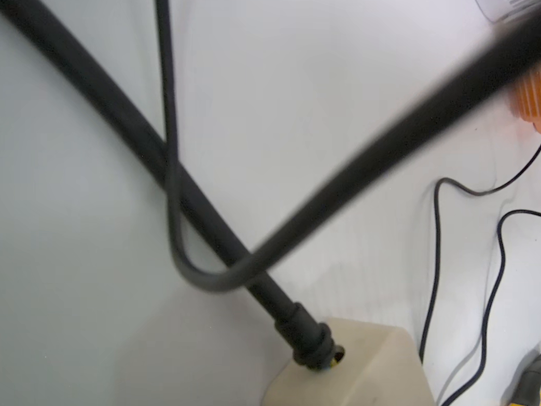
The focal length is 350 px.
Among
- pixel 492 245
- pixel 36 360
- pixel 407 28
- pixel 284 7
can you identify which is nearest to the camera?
pixel 36 360

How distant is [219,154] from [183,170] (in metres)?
0.014

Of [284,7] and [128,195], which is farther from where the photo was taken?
[284,7]

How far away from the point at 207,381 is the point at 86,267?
3.9 cm

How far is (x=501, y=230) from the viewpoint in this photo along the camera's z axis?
25.2 cm

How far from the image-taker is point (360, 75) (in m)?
0.151

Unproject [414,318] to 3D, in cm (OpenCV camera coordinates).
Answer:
(6.9, 5.2, 15.4)

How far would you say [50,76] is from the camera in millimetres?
79

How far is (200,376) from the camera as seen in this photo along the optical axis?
0.295ft

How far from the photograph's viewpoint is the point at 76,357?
0.075 metres

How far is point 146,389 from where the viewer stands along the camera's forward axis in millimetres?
82

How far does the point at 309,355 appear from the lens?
93 mm

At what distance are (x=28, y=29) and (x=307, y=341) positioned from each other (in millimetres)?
87

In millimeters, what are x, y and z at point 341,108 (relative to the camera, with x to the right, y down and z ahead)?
(29, -35, 139)

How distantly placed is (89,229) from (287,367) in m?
0.064

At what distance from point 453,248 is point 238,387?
15.2 centimetres

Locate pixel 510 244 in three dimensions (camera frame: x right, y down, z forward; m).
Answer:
(0.200, 0.032, 0.262)

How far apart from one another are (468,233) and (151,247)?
7.72 inches

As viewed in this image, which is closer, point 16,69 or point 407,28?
point 16,69

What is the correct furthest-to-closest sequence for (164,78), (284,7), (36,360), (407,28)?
1. (407,28)
2. (284,7)
3. (164,78)
4. (36,360)

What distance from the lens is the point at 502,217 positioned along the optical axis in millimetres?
253

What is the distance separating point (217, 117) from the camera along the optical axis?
0.337 ft
